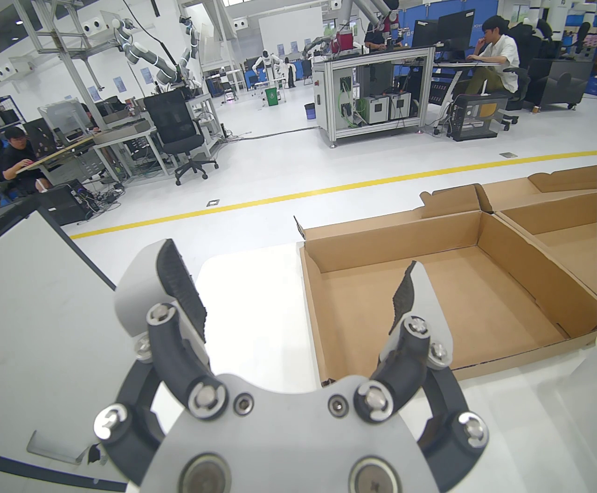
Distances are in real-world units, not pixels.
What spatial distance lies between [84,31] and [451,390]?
5517 mm

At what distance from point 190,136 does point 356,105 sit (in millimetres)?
2302

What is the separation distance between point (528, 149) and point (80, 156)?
575.9 cm

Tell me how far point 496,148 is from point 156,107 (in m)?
4.02

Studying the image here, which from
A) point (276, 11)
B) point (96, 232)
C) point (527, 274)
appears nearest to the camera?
point (527, 274)

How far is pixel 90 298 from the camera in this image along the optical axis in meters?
0.46

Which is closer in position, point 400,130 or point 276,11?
point 400,130

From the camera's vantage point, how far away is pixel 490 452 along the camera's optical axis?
7.42 inches

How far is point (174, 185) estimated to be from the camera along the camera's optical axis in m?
2.96

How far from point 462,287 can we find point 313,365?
0.25 metres

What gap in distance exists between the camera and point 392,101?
2738 millimetres

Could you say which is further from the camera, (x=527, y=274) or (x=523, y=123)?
(x=523, y=123)

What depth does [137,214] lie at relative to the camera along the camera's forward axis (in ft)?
8.21

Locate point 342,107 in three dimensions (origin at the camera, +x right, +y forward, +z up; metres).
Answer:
(0.670, 2.843, 1.855)

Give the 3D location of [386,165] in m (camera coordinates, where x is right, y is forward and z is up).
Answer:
(1.015, 2.332, 0.902)

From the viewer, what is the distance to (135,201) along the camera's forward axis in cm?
280.2

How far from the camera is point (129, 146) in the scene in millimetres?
3561

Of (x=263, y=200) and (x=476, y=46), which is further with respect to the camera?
(x=476, y=46)

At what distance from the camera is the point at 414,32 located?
2.71 metres

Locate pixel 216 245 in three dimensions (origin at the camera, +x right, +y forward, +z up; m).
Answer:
(-0.601, 1.789, 0.036)

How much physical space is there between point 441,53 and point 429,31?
1.218 feet

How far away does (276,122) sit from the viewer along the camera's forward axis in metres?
4.37

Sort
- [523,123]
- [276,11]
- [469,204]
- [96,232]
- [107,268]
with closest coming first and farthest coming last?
[469,204] → [107,268] → [96,232] → [523,123] → [276,11]
